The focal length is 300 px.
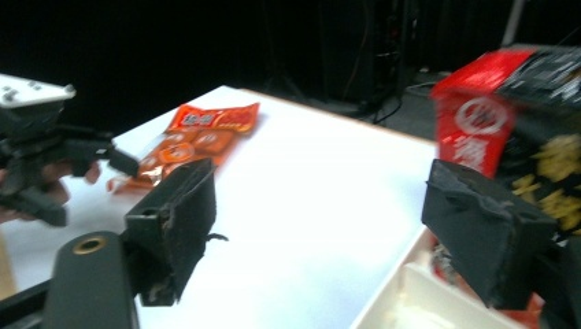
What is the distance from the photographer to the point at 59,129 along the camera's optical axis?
32.5 centimetres

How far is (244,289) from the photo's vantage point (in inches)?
11.76

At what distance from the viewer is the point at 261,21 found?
59.41 inches

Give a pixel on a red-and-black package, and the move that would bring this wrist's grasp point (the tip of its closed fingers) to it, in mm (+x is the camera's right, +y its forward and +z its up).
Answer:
[521,115], offset (121, 53, 34)

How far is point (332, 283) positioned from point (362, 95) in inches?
61.44

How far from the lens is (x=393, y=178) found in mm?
399

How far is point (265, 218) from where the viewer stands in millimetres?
373

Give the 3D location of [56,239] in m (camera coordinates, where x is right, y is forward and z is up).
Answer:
(-0.313, 0.397, -0.101)

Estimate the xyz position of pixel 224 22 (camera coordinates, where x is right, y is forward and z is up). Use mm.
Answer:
(-321, 1452, 692)

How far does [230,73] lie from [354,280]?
4.823ft

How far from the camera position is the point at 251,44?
5.312ft

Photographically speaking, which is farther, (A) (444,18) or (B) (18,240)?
(A) (444,18)

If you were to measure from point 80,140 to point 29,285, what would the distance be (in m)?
0.180

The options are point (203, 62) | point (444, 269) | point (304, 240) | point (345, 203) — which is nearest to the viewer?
point (444, 269)

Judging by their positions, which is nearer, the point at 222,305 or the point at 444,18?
the point at 222,305

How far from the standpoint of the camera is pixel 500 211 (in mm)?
68

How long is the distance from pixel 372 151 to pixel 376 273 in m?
0.211

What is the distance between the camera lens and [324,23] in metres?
1.514
